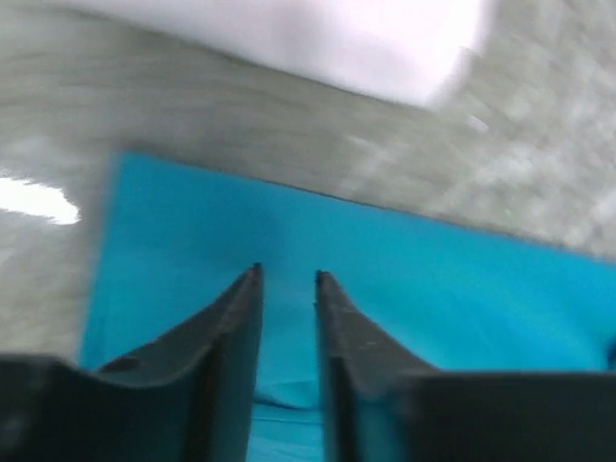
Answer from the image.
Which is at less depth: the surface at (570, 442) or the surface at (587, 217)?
The surface at (570, 442)
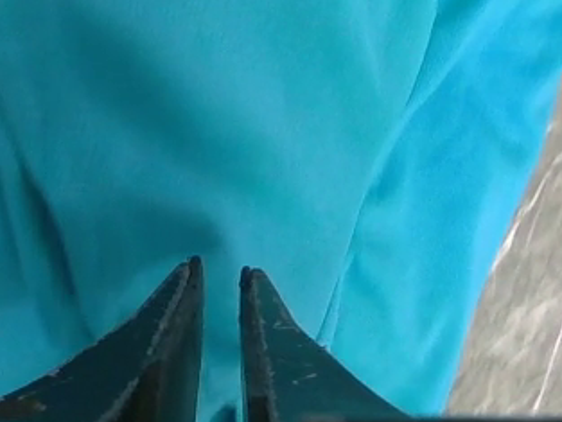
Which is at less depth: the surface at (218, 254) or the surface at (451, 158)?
The surface at (218, 254)
